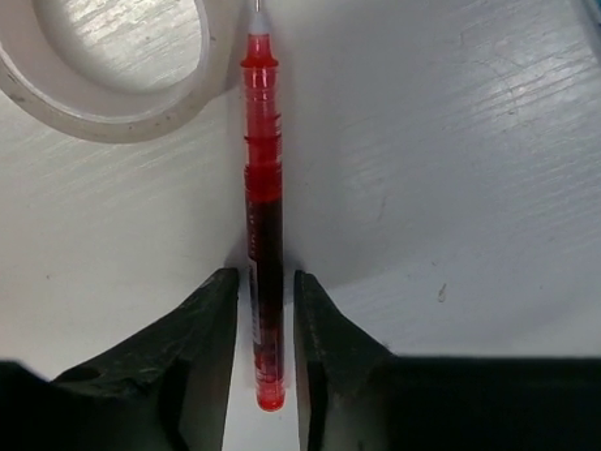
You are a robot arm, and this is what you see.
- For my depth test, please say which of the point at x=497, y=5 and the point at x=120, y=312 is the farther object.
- the point at x=120, y=312
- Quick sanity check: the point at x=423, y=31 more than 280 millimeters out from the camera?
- nope
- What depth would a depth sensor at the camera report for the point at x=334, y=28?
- ~117 millimeters
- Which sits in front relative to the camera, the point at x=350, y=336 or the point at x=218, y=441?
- the point at x=350, y=336
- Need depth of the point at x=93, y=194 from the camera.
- ~135 millimeters
